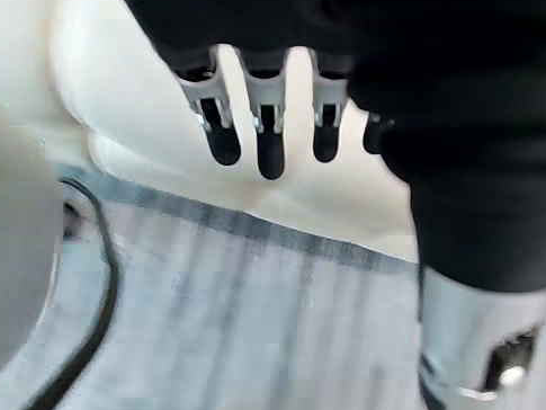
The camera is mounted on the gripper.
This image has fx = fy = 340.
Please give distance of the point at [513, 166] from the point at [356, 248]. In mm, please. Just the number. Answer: 628
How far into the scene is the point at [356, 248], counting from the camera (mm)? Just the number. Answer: 656
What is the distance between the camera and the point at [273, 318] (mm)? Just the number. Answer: 585
